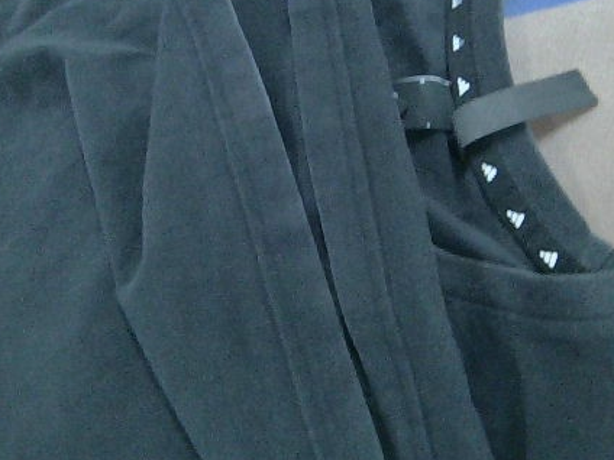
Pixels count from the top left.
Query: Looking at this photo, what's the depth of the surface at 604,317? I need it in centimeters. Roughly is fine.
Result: That's 20 centimeters.
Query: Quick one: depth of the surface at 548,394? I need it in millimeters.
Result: The depth is 207 millimeters.
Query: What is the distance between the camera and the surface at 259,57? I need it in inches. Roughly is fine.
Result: 10 inches or so.
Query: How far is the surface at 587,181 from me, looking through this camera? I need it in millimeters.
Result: It's 233 millimeters away.
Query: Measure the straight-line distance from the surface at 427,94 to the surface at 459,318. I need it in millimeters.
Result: About 80 millimeters.
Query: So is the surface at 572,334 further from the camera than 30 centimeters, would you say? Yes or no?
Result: No.
